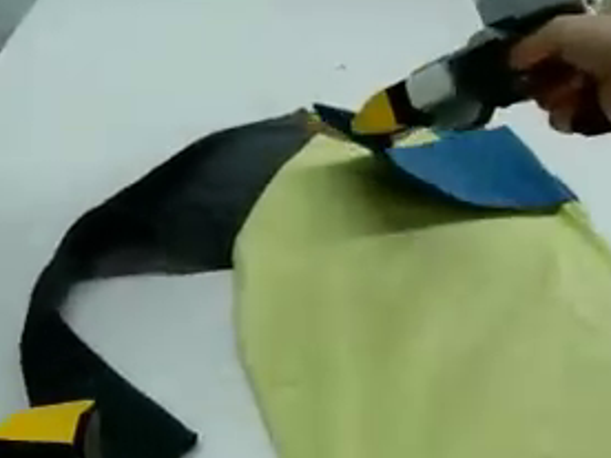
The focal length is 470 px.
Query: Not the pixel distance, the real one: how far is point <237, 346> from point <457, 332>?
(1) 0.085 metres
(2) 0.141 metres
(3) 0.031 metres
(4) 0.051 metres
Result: 2
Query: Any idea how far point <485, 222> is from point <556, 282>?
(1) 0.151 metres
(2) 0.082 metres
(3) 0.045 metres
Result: 2
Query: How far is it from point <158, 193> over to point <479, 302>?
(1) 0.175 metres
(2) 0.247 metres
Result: 2
